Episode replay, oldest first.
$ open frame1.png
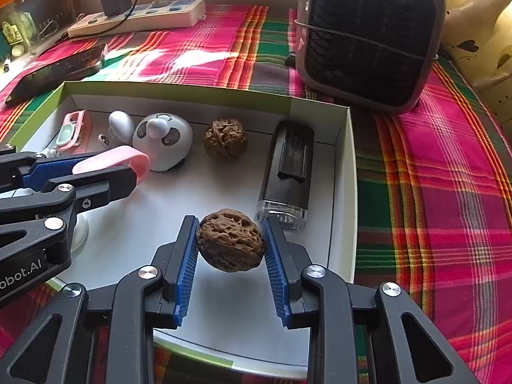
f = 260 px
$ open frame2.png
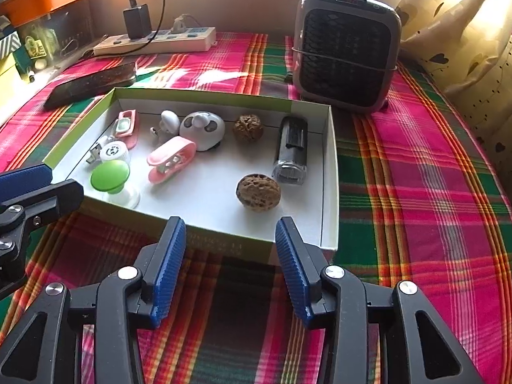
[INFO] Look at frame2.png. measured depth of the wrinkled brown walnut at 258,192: 171 mm.
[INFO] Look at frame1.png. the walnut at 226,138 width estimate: 27 mm.
